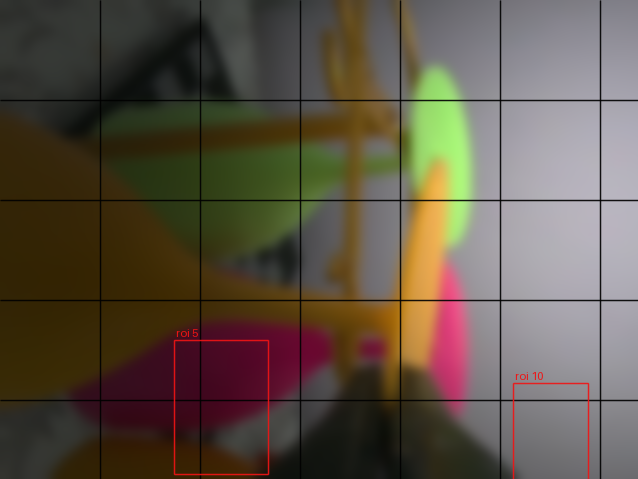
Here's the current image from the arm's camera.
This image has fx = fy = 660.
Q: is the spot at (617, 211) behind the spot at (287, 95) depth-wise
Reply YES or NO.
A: NO
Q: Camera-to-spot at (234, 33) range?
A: Roughly 79.4 cm.
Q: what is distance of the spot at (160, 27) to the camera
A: About 67.2 cm.
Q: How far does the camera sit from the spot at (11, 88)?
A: Looks like 51.2 cm.
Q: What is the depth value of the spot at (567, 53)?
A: I'd estimate 70.4 cm.
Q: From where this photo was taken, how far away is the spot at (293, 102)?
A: Roughly 84.1 cm from the viewpoint.
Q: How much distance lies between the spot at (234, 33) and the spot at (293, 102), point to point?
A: 10.4 cm
